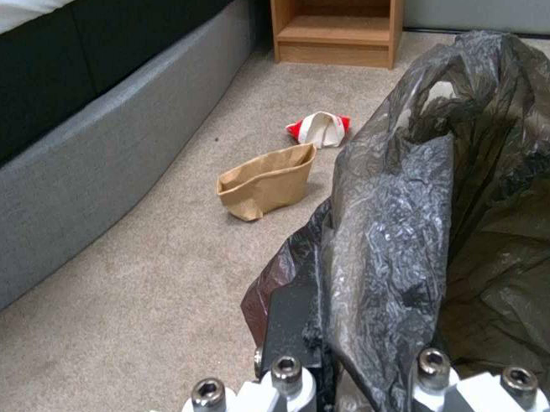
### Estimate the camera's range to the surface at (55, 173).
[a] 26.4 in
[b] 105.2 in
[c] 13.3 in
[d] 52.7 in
a

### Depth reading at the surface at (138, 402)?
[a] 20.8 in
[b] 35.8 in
a

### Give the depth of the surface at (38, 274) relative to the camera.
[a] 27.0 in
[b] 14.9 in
a

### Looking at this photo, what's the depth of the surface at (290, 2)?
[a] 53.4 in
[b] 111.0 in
a

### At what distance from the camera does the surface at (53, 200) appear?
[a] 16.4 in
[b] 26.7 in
b

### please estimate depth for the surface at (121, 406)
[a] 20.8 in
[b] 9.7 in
a

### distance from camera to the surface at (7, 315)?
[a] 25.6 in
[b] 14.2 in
a

